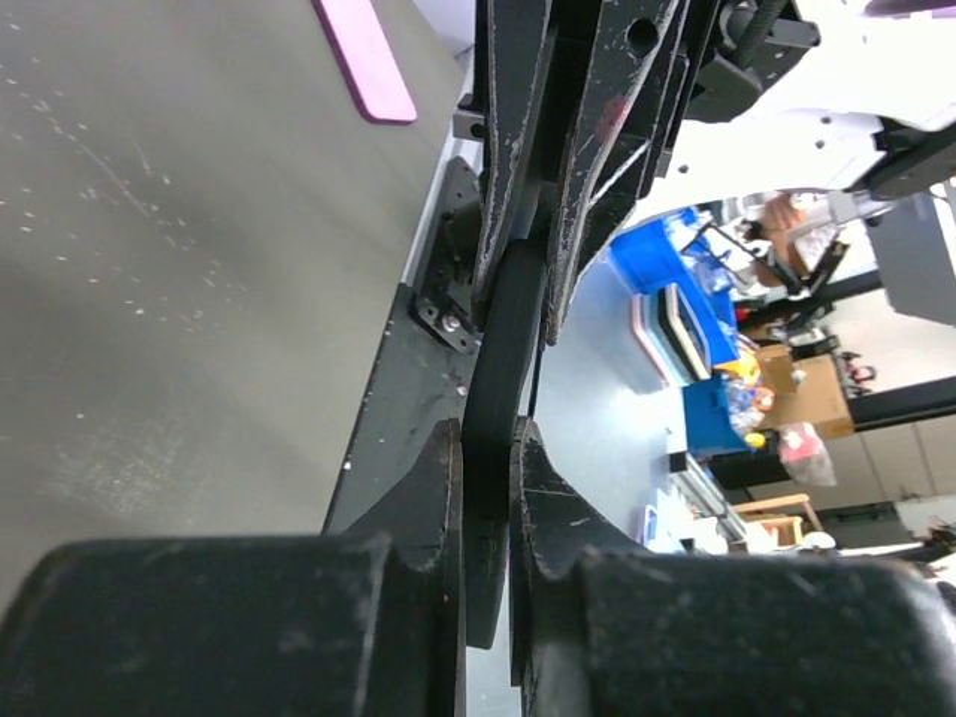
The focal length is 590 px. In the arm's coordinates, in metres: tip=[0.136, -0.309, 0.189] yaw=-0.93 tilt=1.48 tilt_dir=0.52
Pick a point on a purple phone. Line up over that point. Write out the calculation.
Purple phone: at (350, 21)
Spot straight below the gripper: (155, 539)
Offset right in the picture ≈ 0.020 m
Offset up in the picture ≈ 0.412 m
Picture right, in the arm's axes = (cos(yaw), sin(yaw)) = (cos(-0.93), sin(-0.93)) = (0.598, -0.802)
Picture up, in the arm's axes = (-sin(yaw), cos(yaw)) = (0.802, 0.598)
Move = offset right × picture right + offset up × picture up = 0.020 × (0.598, -0.802) + 0.412 × (0.802, 0.598) = (0.342, 0.230) m
New position = tip + move = (0.136, -0.309) + (0.342, 0.230) = (0.478, -0.079) m
Length of the move = √(0.342² + 0.230²) = 0.412 m
Lined up already (within 0.02 m)? 0.412 ≥ 0.02, so no
